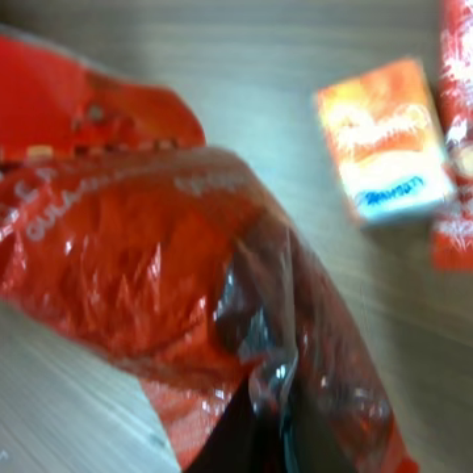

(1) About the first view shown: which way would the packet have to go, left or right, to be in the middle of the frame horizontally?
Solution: left
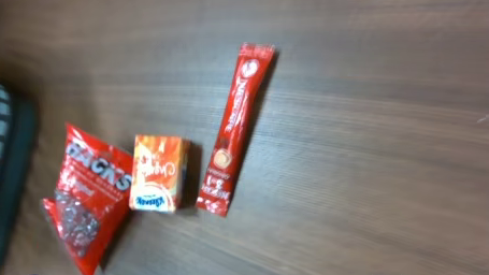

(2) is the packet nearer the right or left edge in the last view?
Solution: left
